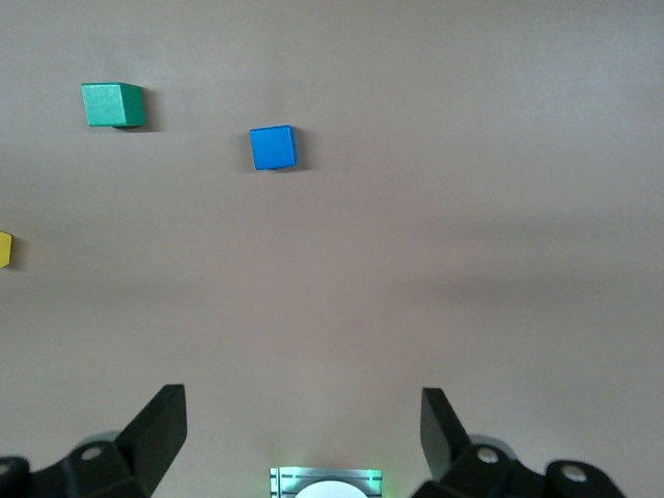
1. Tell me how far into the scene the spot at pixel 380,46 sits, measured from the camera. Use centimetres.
50.2 centimetres
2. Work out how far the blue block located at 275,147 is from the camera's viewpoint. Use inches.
19.5 inches
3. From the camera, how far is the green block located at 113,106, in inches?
18.9 inches
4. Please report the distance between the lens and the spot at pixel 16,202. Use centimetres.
56.4 centimetres
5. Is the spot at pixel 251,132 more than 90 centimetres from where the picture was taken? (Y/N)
N
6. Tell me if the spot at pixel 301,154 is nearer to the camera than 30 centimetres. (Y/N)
N
